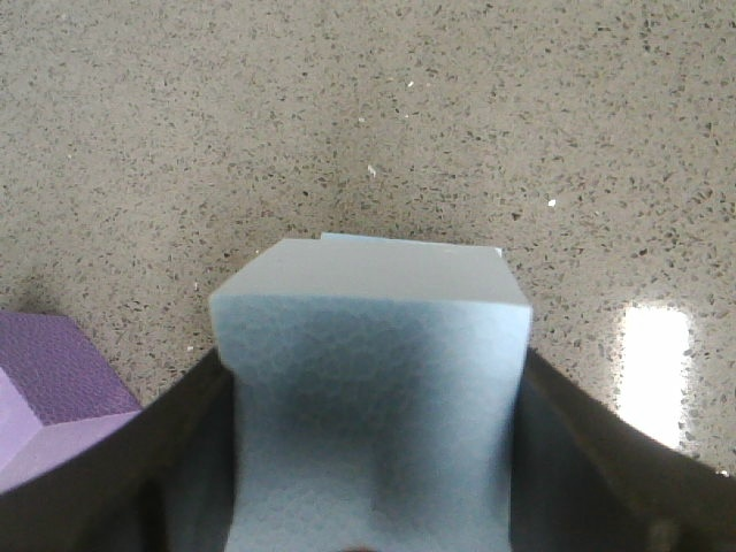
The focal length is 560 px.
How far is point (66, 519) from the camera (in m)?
0.061
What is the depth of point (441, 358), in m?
0.098
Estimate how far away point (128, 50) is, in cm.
29.3
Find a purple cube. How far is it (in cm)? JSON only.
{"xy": [64, 399], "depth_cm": 21.7}
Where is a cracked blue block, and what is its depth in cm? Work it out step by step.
Position in the image: (374, 353)
Edges: (236, 395), (515, 395)
Apparent size = 515 - 236 = 279 px
True size ≈ 5.0 cm
Distance = focal length * true size / apparent size = 560 * 5.0 / 279 = 10.0 cm
